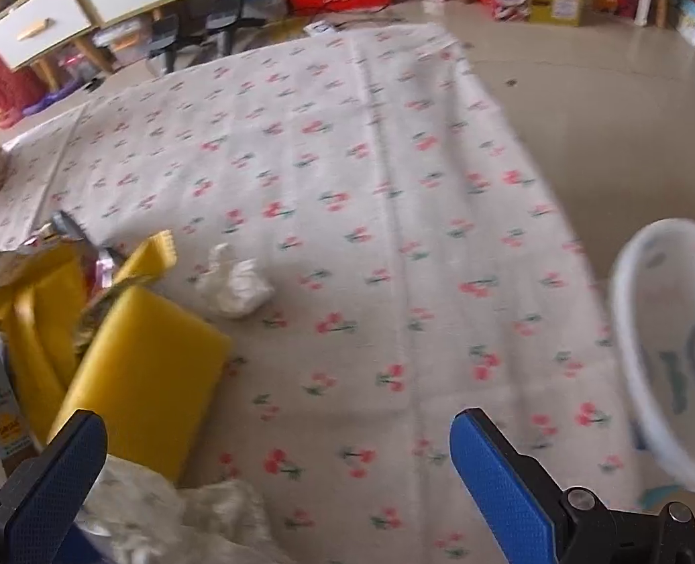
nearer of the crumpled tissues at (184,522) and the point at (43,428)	crumpled tissues at (184,522)
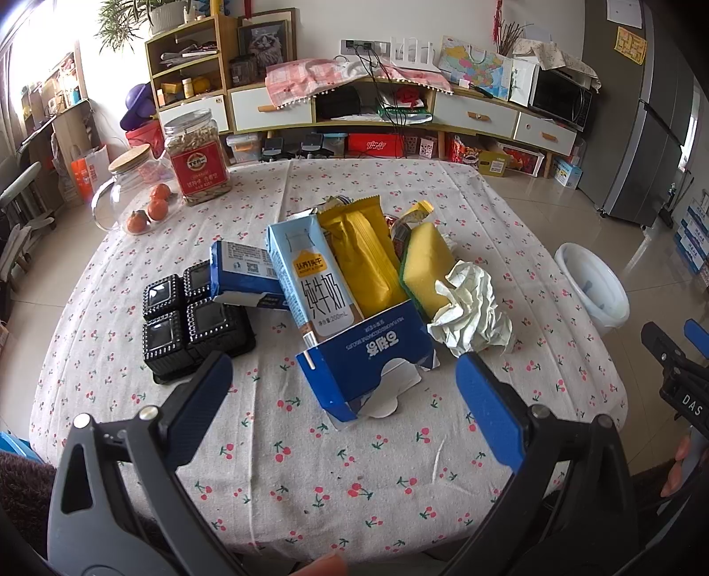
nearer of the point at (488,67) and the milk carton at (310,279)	milk carton at (310,279)
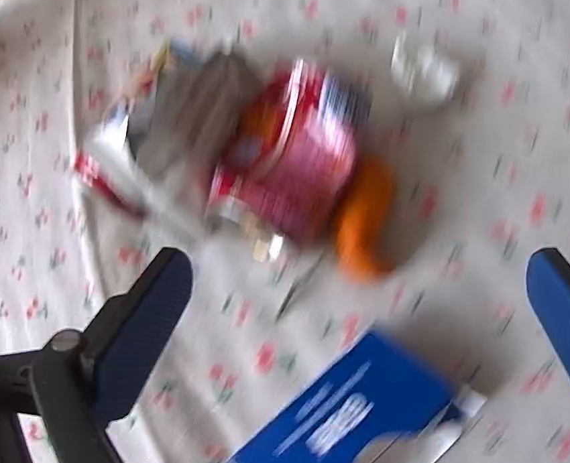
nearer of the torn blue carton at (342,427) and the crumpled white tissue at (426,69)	torn blue carton
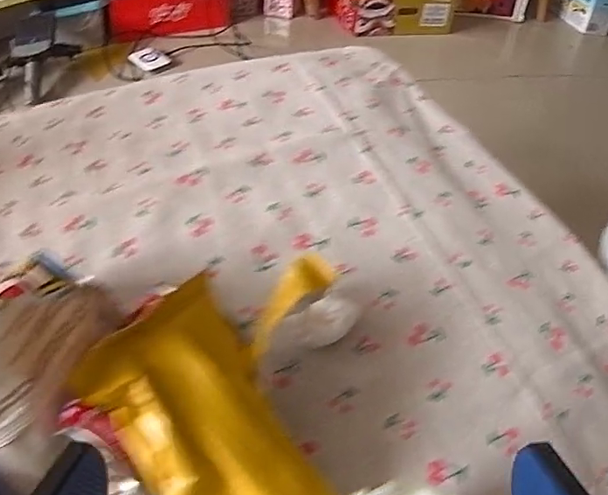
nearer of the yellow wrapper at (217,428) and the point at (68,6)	yellow wrapper at (217,428)
